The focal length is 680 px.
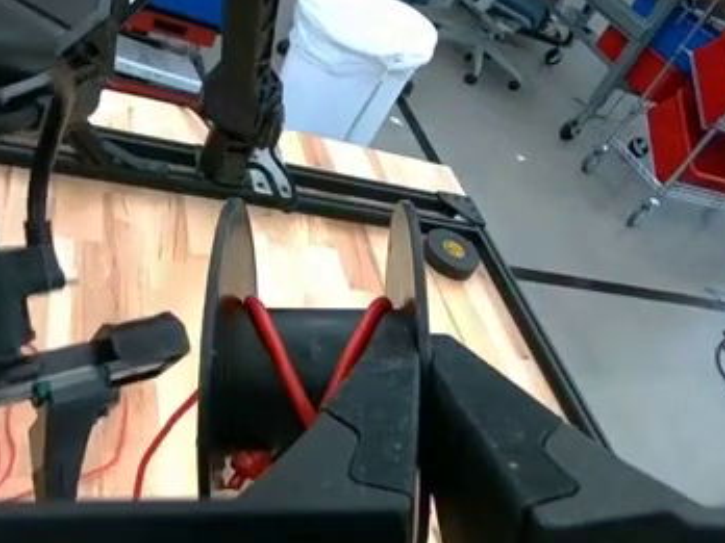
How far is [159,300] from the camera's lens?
2.070 ft

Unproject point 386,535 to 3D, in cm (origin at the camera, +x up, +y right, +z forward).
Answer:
(-1.4, 0.1, 3.5)

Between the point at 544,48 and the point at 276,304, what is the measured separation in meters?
4.450

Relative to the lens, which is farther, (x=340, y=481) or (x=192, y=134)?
(x=192, y=134)

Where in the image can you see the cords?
(278,356)

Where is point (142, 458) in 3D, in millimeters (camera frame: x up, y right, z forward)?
(-140, -165, 509)

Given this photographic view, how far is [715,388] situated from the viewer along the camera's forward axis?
247.5cm

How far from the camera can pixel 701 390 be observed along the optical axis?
7.996ft

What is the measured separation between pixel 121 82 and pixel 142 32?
0.634ft

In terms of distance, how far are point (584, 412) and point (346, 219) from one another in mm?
361

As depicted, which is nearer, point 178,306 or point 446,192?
point 178,306

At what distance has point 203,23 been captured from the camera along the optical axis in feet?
6.902

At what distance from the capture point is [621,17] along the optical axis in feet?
11.177

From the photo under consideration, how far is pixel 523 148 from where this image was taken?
10.998 ft

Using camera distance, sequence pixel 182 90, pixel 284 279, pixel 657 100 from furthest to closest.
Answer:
pixel 657 100 > pixel 182 90 > pixel 284 279

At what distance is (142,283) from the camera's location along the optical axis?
0.637m

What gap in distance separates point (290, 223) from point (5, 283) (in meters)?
0.571

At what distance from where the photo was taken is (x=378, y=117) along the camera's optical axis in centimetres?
211.6
